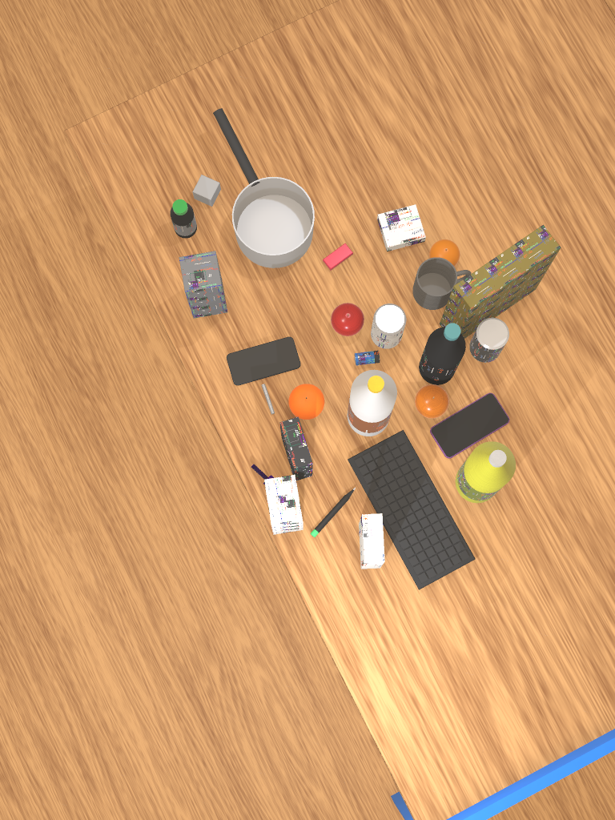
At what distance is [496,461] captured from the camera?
2385 millimetres

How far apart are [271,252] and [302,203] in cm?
12.3

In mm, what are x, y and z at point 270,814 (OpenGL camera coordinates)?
(-95, -1030, -3344)

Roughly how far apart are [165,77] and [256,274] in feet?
3.928

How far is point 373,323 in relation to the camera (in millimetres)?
2641

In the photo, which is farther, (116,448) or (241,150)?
(116,448)

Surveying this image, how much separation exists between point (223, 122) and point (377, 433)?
71.8 cm

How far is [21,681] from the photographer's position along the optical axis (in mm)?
3408

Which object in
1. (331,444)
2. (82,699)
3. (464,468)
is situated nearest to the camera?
(464,468)

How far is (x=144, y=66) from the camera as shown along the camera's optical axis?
3738 millimetres

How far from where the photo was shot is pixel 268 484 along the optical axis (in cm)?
254.1

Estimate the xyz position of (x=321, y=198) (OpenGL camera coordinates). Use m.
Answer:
(0.030, 0.451, -2.809)

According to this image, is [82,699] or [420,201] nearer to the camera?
[420,201]

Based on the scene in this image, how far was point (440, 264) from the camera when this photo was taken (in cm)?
271.2

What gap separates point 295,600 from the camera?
3.448 meters

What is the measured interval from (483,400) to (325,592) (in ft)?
1.675

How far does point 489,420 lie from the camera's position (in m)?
2.708
